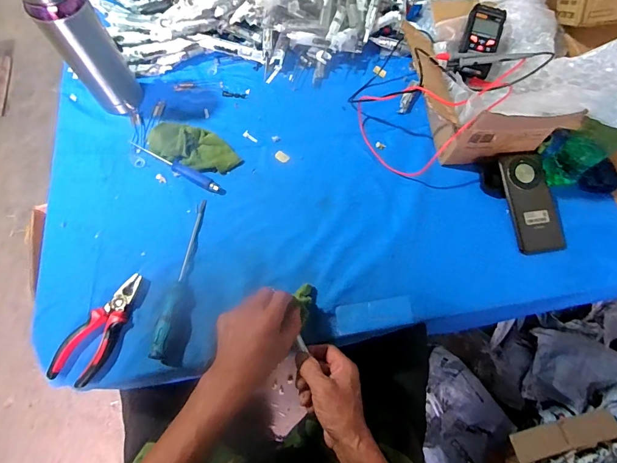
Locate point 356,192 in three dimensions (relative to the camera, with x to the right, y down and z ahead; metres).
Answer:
(0.083, -0.066, 0.592)

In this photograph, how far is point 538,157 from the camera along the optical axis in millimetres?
571

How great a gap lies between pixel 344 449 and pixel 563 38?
0.791m

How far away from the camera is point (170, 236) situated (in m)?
0.570

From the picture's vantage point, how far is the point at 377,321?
514mm

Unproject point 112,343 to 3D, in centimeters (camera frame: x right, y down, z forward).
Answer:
(-27.4, 15.8, 51.0)

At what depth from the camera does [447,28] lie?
598mm

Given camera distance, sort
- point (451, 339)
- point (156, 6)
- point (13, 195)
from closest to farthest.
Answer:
point (156, 6)
point (451, 339)
point (13, 195)

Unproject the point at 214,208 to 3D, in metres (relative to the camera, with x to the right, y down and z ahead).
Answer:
(-0.154, -0.039, 0.588)

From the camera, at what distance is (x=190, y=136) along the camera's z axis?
618mm

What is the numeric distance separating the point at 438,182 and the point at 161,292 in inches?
18.86

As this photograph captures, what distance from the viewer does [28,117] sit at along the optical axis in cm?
145.6

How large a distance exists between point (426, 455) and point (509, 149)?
2.714ft

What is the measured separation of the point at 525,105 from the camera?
0.488 m

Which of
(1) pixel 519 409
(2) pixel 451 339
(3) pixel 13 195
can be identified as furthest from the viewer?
(3) pixel 13 195

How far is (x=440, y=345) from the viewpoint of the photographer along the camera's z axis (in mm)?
1065

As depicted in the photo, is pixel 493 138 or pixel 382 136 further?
pixel 382 136

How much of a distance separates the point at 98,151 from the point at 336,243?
442 millimetres

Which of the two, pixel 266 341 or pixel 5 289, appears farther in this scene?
pixel 5 289

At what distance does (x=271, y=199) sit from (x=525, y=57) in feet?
1.515

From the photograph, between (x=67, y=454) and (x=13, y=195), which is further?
(x=13, y=195)

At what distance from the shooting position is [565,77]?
0.466m

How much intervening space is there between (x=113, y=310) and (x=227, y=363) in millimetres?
207
